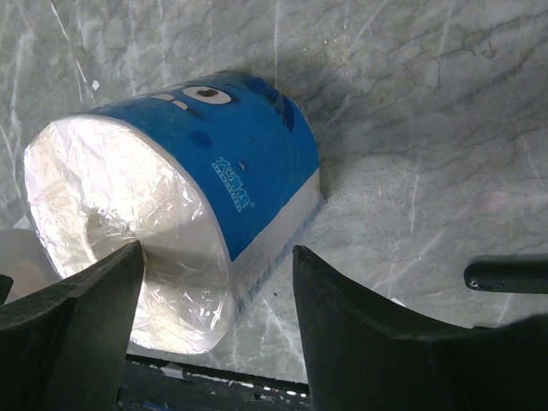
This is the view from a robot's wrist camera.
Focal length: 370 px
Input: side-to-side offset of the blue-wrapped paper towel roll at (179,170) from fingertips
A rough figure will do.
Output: Measured sideways from the fingers, the position of the blue-wrapped paper towel roll is 1 centimetre to the left.
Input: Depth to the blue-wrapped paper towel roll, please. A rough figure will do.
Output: Relative to the camera, the blue-wrapped paper towel roll sits at a depth of 12 centimetres.
